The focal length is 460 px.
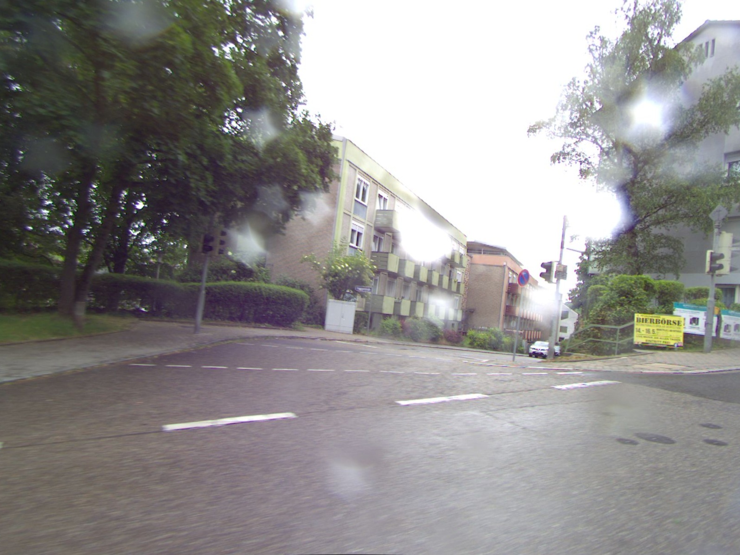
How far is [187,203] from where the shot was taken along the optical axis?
1005 centimetres

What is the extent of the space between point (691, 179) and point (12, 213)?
27.3m

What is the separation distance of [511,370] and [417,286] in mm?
31321

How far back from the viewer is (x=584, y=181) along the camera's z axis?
859 inches

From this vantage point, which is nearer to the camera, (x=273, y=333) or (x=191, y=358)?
(x=191, y=358)

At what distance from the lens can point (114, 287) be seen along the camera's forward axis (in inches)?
545

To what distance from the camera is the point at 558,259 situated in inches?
511

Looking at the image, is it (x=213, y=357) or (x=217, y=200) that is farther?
(x=217, y=200)

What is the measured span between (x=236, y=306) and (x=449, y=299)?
35182mm

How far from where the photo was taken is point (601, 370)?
8.87 m

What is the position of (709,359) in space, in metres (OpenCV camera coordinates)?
(7.77, 1.79, 10.76)

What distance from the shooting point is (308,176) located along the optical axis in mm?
12071

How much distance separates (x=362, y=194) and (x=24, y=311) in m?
20.8

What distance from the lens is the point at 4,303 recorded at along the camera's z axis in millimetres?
12166

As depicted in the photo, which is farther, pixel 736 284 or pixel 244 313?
pixel 736 284

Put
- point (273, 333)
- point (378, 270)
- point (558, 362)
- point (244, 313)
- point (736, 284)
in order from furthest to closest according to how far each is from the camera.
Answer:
point (378, 270) > point (736, 284) > point (244, 313) > point (273, 333) > point (558, 362)

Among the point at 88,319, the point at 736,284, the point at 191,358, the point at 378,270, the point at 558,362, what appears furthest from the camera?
the point at 378,270

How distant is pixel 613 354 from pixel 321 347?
7481 mm

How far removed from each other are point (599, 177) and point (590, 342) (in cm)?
816

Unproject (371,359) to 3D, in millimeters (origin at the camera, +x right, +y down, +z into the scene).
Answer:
(29, 1776, 10264)

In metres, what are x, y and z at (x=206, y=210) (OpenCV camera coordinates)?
(-3.85, -1.51, 10.59)

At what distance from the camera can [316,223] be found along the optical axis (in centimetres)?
2699

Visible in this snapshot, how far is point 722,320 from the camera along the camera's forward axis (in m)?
13.9
